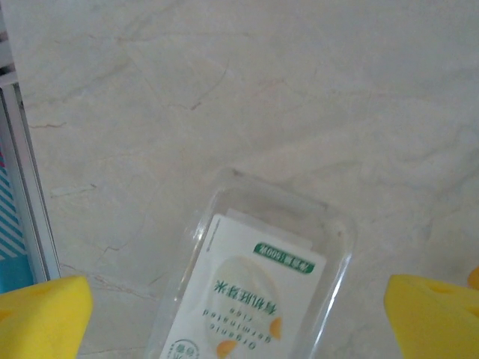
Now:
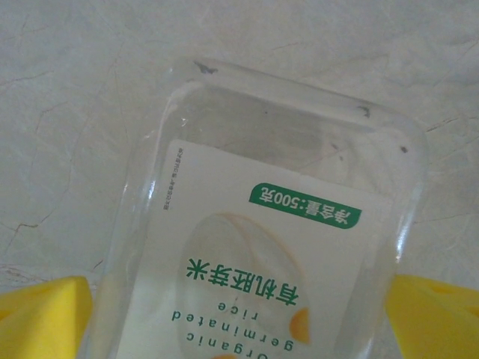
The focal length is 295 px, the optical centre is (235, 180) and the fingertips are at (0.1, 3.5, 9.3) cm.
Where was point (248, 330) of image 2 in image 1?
[245, 327]
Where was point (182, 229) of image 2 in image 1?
[214, 263]
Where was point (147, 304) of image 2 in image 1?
[191, 303]
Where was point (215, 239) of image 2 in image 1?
[232, 271]
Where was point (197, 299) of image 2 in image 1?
[219, 304]
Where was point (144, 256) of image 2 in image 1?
[192, 275]
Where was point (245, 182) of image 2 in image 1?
[252, 241]
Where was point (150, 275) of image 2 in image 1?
[194, 287]
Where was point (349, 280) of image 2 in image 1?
[305, 303]
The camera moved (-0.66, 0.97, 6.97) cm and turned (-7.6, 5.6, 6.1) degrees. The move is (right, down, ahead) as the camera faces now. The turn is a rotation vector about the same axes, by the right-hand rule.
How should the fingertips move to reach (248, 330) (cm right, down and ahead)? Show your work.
Match in image 1: (245, 327)
Lens distortion: small
Corrected for the turn = (245, 327) rotated by (7.6, -5.6, -6.1) degrees = (229, 281)
Shift in y = 281 - 330 = -49 px
Pixels from centre = 281 - 180 = 101 px
Depth = (focal length * move down - pixels from centre * move ahead) / shift = (295 * 0.97 - 101 * 6.97) / (-49) = (286.15 - 703.97) / (-49) = -417.82 / (-49) = 8.5 cm
Right of the camera = (x - centre x) * depth / focal length = (248 - 235) * 8.5 / 295 = 0.4 cm
Down from the camera = (y - centre y) * depth / focal length = (330 - 180) * 8.5 / 295 = 4.3 cm
Offset = (right, down, depth) - fingertips = (0.4, 4.3, 8.5) - (0.1, 3.5, 9.3) = (0.3, 0.8, -0.8) cm
If I closed now, would that point be between the fingertips? yes
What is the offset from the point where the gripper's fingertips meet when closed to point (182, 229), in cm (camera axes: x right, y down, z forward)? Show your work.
Match in image 1: (214, 263)
Lens distortion: small
Corrected for the turn = (214, 263) rotated by (7.6, -5.6, -6.1) degrees = (193, 226)
Shift in x = 193 - 182 = 11 px
Pixels from centre = 193 - 235 = -42 px
Depth = (focal length * move right - pixels from centre * move ahead) / shift = (295 * (-0.66) - (-42) * 6.97) / 11 = (-194.7 - (-292.74)) / 11 = 98.04 / 11 = 8.9 cm
Right of the camera = (x - centre x) * depth / focal length = (182 - 235) * 8.9 / 295 = -1.6 cm
Down from the camera = (y - centre y) * depth / focal length = (229 - 180) * 8.9 / 295 = 1.5 cm
Offset = (right, down, depth) - fingertips = (-1.6, 1.5, 8.9) - (0.1, 3.5, 9.3) = (-1.7, -2.0, -0.4) cm
If I closed now, would that point be between the fingertips? no
